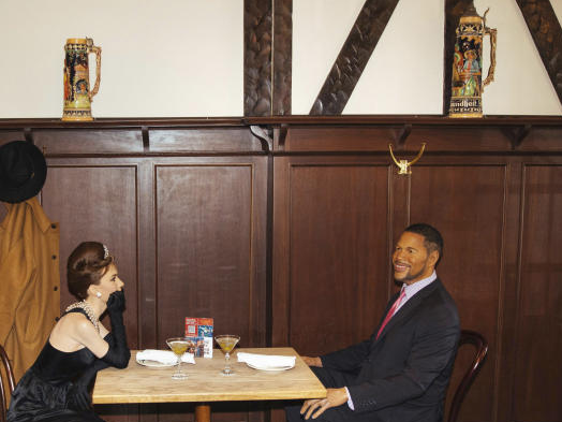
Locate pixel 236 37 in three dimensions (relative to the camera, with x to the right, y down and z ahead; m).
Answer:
(-0.28, -1.04, 3.89)

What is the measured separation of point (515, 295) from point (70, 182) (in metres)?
2.77

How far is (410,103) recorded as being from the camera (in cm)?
407

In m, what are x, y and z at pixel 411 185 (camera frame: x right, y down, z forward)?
(0.75, -0.14, 3.88)

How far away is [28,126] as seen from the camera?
3527 millimetres

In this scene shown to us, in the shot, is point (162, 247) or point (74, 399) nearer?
point (74, 399)

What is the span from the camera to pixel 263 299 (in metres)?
3.84

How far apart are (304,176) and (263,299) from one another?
77 cm

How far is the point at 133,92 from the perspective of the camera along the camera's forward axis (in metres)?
3.83

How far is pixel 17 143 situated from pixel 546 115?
3164 millimetres

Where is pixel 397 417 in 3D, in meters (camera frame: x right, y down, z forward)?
(0.57, 1.01, 3.14)

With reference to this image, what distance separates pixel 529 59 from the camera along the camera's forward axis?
4185 mm

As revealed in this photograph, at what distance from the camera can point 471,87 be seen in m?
3.88

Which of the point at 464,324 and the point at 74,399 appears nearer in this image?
the point at 74,399

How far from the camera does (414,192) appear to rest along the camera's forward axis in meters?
3.89

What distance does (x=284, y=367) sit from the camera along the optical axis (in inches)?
122

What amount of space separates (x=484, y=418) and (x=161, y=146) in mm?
2608

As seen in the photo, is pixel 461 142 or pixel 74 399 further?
pixel 461 142

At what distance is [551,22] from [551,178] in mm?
949

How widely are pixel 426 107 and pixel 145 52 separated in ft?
5.74

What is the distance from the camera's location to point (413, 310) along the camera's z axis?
10.7ft
